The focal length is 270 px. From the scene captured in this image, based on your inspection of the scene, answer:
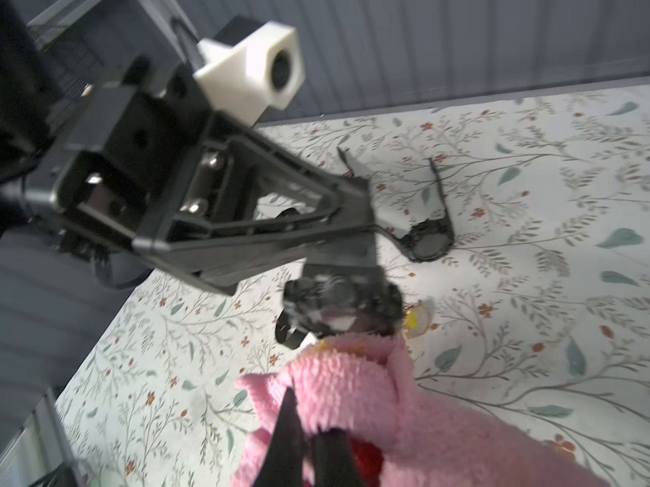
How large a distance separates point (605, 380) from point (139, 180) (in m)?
0.34

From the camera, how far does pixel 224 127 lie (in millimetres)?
121

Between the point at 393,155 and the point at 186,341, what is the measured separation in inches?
17.41

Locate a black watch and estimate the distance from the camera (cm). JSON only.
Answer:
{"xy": [430, 241], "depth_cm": 30.9}

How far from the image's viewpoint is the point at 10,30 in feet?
0.35

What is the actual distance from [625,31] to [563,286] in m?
0.32

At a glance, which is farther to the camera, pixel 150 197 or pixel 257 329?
pixel 257 329

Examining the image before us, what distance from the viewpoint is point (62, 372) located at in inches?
21.36

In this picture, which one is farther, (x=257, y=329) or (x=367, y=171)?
(x=367, y=171)

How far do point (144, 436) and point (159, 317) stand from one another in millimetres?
183

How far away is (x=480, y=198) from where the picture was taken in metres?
0.35

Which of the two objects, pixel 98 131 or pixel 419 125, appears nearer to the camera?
pixel 98 131

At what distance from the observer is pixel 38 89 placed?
0.12m

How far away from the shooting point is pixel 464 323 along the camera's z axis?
0.948 feet

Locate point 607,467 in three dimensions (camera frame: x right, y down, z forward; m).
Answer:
(0.198, 0.147, 0.206)

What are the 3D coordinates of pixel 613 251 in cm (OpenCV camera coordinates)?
(26.8, 0.7, 27.0)

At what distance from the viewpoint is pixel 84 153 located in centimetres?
8.8

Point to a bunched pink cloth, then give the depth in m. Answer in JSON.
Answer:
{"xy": [356, 379], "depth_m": 0.080}

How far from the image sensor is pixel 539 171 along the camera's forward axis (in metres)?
0.34
